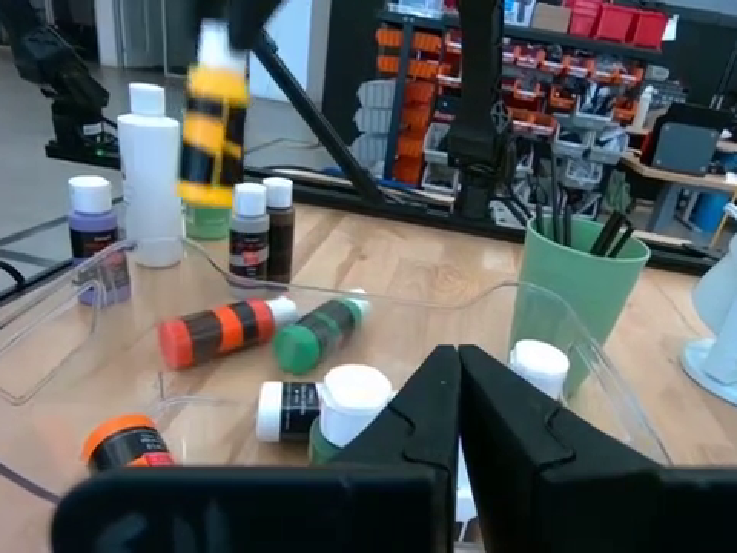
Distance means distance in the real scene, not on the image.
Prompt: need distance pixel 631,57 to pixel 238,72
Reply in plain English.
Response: The vector from pixel 631,57 to pixel 238,72 has a length of 205.4 centimetres.

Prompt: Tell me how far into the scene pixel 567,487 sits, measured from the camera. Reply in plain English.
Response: From where the picture was taken, pixel 567,487 is about 4.9 centimetres away.

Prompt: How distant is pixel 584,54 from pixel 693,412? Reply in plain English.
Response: The actual distance between pixel 693,412 and pixel 584,54 is close to 194.1 centimetres.

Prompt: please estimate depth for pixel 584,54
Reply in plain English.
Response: As far as I can tell, pixel 584,54 is 192.7 centimetres from the camera.

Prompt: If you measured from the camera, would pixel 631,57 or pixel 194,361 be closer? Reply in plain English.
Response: When pixel 631,57 and pixel 194,361 are compared by distance to the camera, the closer is pixel 194,361.

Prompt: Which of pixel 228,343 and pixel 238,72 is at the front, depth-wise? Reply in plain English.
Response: The nearer to the camera, of pixel 228,343 and pixel 238,72, is pixel 238,72.

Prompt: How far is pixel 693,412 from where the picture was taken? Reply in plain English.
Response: The distance from the camera to pixel 693,412 is 37.5 centimetres.

